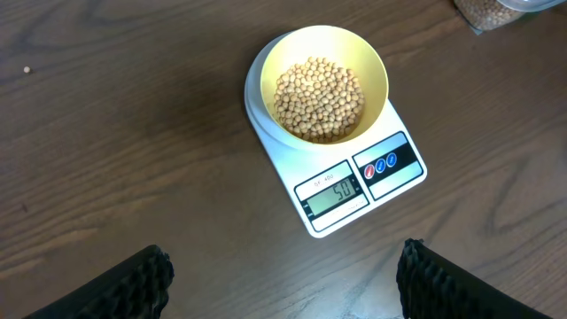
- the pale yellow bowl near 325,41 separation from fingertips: 25.1 centimeters
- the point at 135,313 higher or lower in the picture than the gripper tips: lower
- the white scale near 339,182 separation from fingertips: 22.6 centimeters
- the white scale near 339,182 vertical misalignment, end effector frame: 8.8 centimeters down
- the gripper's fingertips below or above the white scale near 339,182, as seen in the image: below
